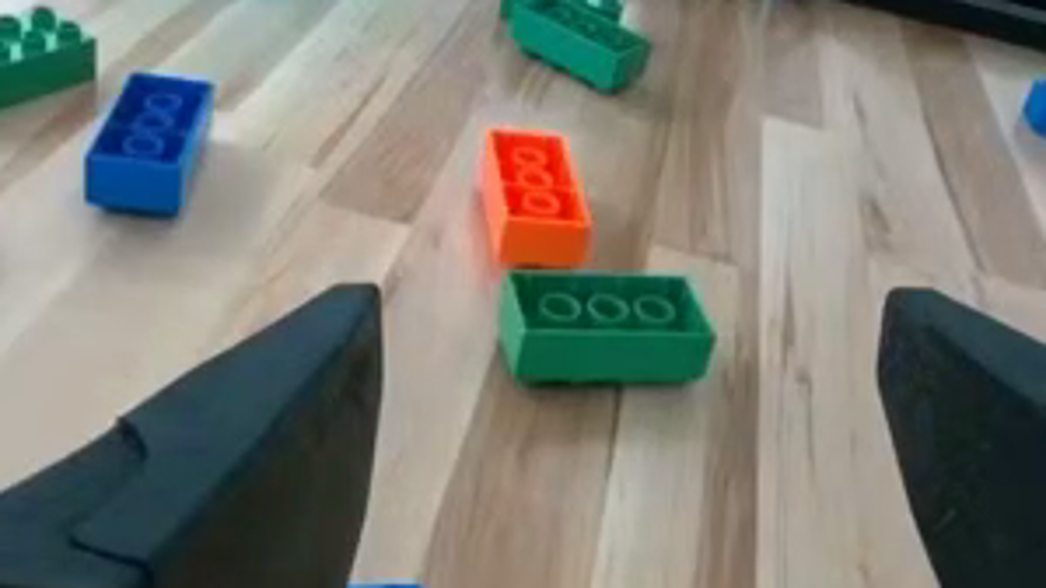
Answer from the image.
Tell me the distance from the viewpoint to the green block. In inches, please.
Approx. 14.1 inches

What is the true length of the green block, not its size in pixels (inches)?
Approx. 2.7 inches

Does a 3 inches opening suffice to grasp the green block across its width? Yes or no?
Yes

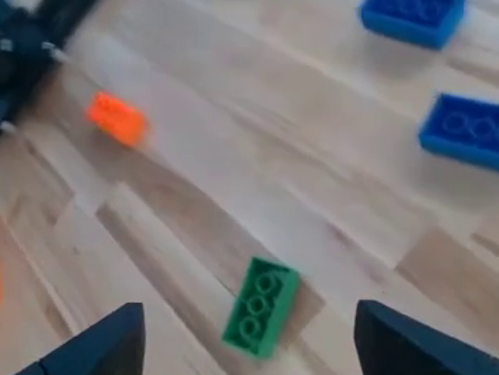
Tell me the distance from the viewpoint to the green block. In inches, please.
Approx. 12.6 inches

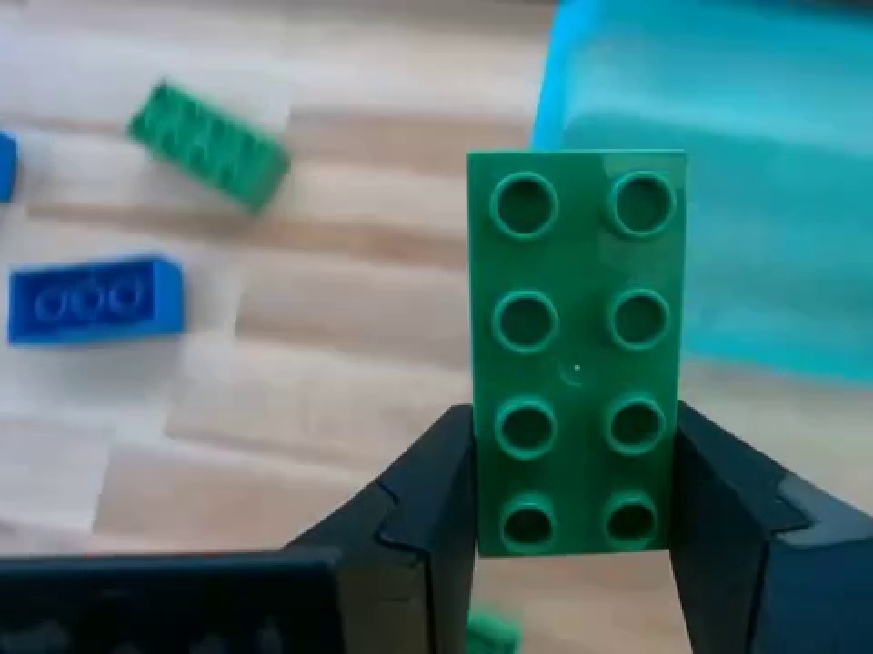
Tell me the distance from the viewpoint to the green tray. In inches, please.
Approx. 10.5 inches

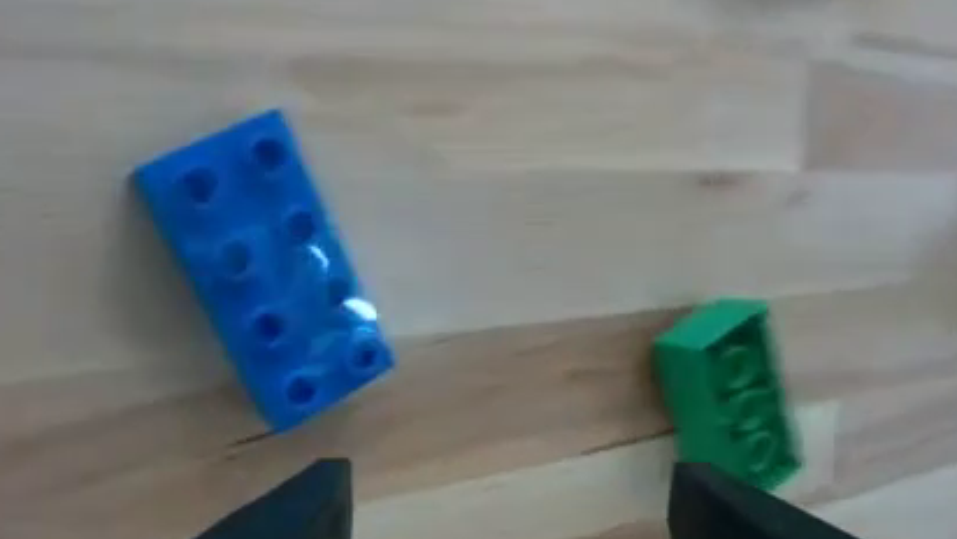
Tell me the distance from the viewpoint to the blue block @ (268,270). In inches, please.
Approx. 6.4 inches

